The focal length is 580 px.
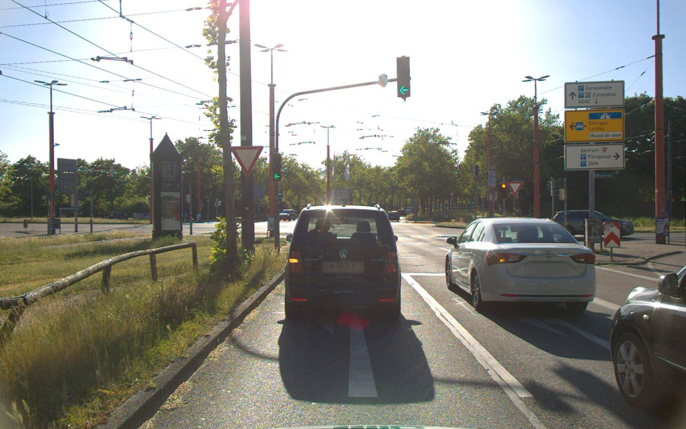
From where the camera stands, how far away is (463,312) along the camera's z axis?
8.88 m

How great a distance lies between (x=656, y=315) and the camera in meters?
4.52

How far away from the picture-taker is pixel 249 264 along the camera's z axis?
13694 millimetres

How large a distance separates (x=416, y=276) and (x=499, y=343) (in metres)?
7.26

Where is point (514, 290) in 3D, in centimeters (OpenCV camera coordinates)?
(243, 112, 847)

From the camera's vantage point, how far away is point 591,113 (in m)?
22.3

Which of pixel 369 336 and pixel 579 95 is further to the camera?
pixel 579 95

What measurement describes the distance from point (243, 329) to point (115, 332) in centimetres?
175

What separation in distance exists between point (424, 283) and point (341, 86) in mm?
7363

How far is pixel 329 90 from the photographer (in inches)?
696

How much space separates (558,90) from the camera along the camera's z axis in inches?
891

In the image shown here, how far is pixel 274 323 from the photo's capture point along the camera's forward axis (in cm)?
808

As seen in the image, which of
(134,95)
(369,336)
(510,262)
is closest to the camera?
(369,336)

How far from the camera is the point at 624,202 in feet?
230

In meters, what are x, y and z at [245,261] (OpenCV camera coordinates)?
(-2.26, 1.06, 12.69)

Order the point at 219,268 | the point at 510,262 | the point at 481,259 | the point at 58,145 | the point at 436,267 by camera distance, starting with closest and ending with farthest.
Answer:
1. the point at 510,262
2. the point at 481,259
3. the point at 219,268
4. the point at 436,267
5. the point at 58,145

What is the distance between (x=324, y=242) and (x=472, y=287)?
8.82 feet

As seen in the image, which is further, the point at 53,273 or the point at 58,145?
the point at 58,145

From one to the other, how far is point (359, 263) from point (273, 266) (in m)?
6.33

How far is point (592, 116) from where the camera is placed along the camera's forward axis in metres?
22.3

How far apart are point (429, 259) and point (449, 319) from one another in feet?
36.0

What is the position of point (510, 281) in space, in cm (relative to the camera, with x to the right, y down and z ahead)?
(238, 99, 846)

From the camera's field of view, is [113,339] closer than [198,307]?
Yes
